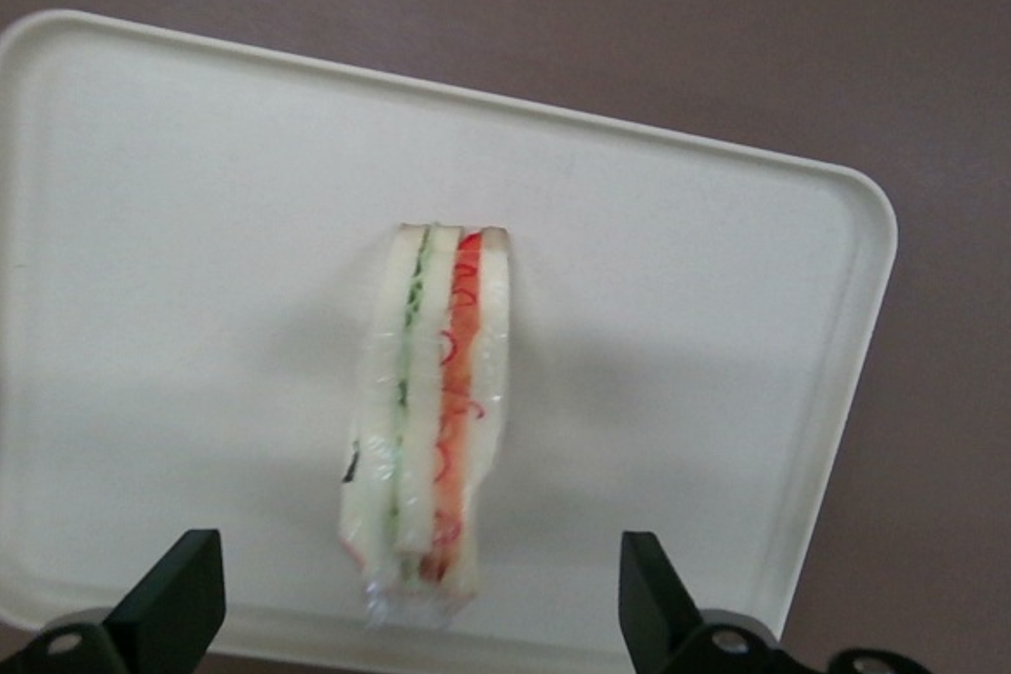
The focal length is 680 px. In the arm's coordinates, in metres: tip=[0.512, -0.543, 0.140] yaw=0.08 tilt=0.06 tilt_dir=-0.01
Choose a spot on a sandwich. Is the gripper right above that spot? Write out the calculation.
Sandwich: at (429, 419)
Where the gripper would land: (429, 456)
Gap right in the picture ~ 0.001 m
Gap up in the picture ~ 0.009 m
Picture right, in the arm's axes = (cos(yaw), sin(yaw)) = (cos(0.08), sin(0.08)) = (0.997, 0.080)
Picture up, in the arm's axes = (-sin(yaw), cos(yaw)) = (-0.080, 0.997)
Move = gap right * picture right + gap up * picture up = 0.001 * (0.997, 0.080) + 0.009 * (-0.080, 0.997) = (0.000, 0.009) m
New position = tip + move = (0.512, -0.543) + (0.000, 0.009) = (0.512, -0.534) m
Length of the move = sqrt(0.000**2 + 0.009**2) = 0.009 m
Lined up (within 0.02 m)? 0.009 < 0.02, so yes
